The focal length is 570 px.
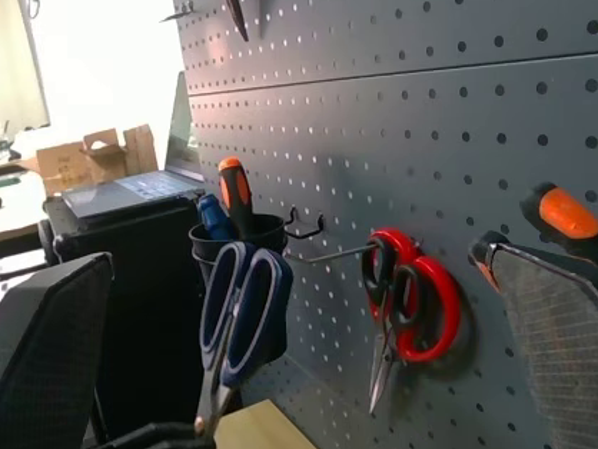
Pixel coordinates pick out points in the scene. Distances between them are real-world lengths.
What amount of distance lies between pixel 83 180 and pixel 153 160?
194 millimetres

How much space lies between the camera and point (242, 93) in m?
0.59

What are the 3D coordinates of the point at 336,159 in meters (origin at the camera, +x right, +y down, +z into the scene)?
(0.029, -0.051, 0.451)

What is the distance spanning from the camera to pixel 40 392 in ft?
0.23

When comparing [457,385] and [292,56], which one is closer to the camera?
[457,385]

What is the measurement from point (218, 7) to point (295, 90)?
0.560ft

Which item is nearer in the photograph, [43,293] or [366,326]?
[43,293]

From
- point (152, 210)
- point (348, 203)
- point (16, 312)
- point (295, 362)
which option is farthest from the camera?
point (152, 210)

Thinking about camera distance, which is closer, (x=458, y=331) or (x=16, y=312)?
(x=16, y=312)

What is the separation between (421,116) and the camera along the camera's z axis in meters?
0.35

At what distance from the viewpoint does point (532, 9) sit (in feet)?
0.89

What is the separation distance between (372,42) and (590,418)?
333 mm

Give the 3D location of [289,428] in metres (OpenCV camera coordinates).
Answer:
(-0.012, 0.250, 0.693)

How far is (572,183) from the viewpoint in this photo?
272mm

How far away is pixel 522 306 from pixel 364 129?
316 mm

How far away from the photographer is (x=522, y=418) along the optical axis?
0.34 metres

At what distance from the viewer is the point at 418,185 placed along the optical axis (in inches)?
14.50

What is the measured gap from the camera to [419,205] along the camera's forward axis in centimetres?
37.0

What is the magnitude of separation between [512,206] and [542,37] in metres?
0.08

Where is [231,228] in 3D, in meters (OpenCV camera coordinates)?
(-0.059, 0.003, 0.482)

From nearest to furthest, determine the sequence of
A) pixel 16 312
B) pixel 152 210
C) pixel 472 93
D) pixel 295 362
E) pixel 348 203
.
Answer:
1. pixel 16 312
2. pixel 472 93
3. pixel 348 203
4. pixel 295 362
5. pixel 152 210

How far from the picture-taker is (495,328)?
13.27 inches

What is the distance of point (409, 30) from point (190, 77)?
17.25 inches
